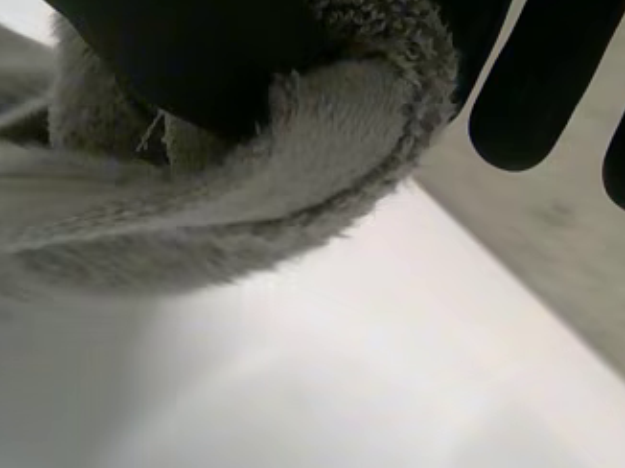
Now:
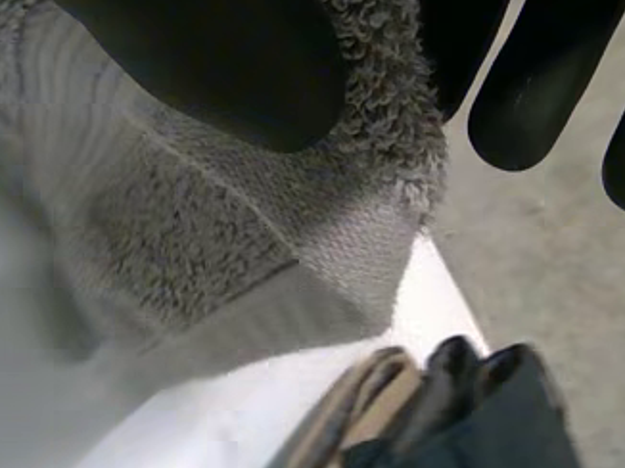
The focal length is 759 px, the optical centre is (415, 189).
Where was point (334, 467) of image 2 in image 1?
out of view
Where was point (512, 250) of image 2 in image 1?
out of view
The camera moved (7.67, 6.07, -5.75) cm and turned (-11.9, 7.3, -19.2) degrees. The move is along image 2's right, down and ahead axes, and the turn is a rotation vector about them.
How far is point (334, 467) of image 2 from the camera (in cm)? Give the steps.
Match in image 1: out of view, so can't triangulate
Depth ≈ 37.4 cm
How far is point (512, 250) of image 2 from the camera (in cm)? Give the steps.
Match in image 1: out of view, so can't triangulate
Depth ≈ 75.6 cm
